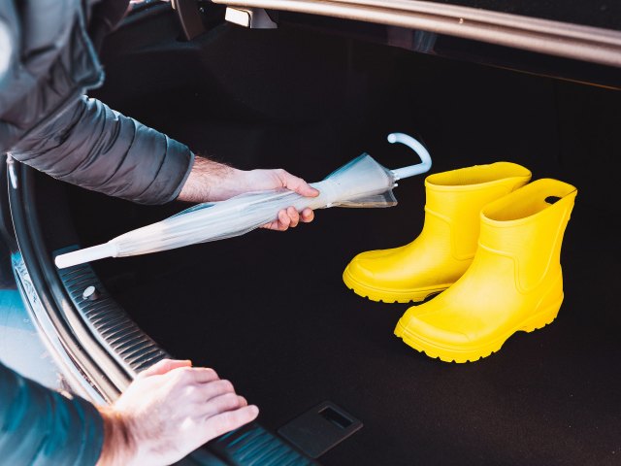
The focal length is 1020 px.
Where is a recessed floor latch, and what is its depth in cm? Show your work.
Pixel: (320, 429)
Edges: (285, 438), (359, 420)
Apparent size = sqrt((359 - 285)^2 + (438 - 420)^2) = 76 px
Physical size ≈ 11.4 cm
Depth = focal length * physical size / apparent size = 1020 * 11.4 / 76 = 153.0 cm
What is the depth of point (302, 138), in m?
2.15
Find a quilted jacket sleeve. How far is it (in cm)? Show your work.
Pixel: (107, 154)
Edges: (23, 137), (188, 174)
Apparent size = sqrt((188 - 23)^2 + (174 - 137)^2) = 169 px
Physical size ≈ 27.4 cm
Depth = focal length * physical size / apparent size = 1020 * 27.4 / 169 = 165.4 cm
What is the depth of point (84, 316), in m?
1.54
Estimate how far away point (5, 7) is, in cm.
113.8
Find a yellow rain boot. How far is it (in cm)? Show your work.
Pixel: (436, 236)
Edges: (370, 298), (515, 164)
Apparent size = sqrt((515 - 370)^2 + (298 - 164)^2) = 197 px
Physical size ≈ 35.0 cm
Depth = focal length * physical size / apparent size = 1020 * 35.0 / 197 = 181.2 cm
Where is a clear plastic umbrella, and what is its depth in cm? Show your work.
Pixel: (259, 209)
Edges: (58, 264), (428, 162)
Apparent size = sqrt((428 - 58)^2 + (264 - 162)^2) = 384 px
Physical size ≈ 63.0 cm
Depth = focal length * physical size / apparent size = 1020 * 63.0 / 384 = 167.3 cm
